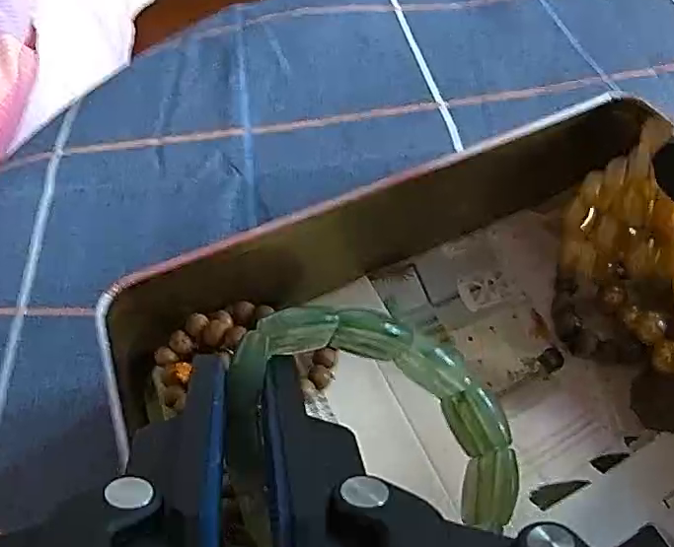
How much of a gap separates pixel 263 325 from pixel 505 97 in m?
0.200

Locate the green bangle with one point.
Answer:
[438, 407]

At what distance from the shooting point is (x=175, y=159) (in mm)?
256

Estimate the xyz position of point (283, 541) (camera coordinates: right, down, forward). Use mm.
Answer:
(-6, 36, 76)

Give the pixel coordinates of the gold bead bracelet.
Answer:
(650,269)

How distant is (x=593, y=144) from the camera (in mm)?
210

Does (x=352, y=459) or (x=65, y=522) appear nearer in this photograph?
(x=65, y=522)

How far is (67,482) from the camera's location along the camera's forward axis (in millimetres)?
165

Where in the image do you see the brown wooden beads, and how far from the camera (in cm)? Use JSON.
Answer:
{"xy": [206, 338], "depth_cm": 17.7}

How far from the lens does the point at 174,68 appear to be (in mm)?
295

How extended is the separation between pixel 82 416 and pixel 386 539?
140 mm

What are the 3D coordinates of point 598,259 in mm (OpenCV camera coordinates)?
(80, -3, 172)

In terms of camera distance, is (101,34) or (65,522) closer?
(65,522)

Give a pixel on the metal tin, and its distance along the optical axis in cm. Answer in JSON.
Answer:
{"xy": [330, 220], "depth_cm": 17.9}

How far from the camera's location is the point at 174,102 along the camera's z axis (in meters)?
0.279

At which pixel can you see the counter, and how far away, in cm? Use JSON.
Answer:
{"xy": [330, 72], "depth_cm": 28.8}

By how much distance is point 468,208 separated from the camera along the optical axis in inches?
8.12

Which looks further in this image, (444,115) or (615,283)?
(444,115)

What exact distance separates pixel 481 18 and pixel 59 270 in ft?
0.845

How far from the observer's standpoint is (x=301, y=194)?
24.3cm

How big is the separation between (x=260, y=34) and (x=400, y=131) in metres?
0.106

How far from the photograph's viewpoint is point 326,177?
24.7cm
